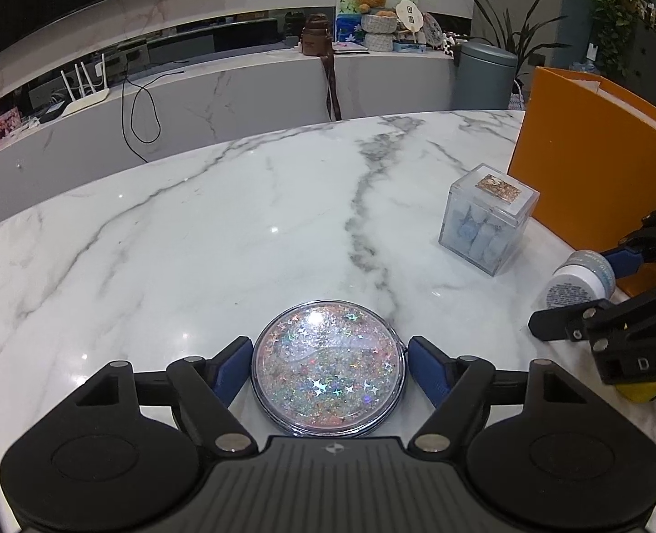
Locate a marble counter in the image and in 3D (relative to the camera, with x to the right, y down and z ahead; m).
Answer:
(242,91), at (-0.304, -0.612, 1.054)

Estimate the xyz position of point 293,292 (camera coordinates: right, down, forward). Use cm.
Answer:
(-1.9, 1.5, 19.1)

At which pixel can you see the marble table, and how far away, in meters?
(242,232), 0.229 meters

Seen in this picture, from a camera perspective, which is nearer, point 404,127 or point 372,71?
point 404,127

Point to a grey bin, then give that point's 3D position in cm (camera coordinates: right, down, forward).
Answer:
[483,75], at (59.4, -73.5, 105.9)

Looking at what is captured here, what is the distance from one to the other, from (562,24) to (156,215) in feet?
8.066

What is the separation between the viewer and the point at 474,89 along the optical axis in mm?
1122

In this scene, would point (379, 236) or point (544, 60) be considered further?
point (544, 60)

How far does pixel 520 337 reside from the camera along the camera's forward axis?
0.166m

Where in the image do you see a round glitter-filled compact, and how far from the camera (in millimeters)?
(329,371), 137 millimeters

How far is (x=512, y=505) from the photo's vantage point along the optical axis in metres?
0.040

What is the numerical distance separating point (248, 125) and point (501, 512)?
1283 mm

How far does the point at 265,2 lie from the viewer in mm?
1030

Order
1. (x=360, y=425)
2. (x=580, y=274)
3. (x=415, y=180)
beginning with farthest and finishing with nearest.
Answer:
(x=415, y=180), (x=580, y=274), (x=360, y=425)

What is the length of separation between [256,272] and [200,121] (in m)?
1.097

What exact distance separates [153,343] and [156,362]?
13 millimetres

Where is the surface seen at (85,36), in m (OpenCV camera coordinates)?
(-0.967, -0.903, 0.840)

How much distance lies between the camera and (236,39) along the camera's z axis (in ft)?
3.756

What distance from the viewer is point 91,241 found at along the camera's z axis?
0.745ft

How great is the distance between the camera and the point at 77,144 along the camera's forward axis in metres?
0.933

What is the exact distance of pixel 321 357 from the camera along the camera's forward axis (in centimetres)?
14.0
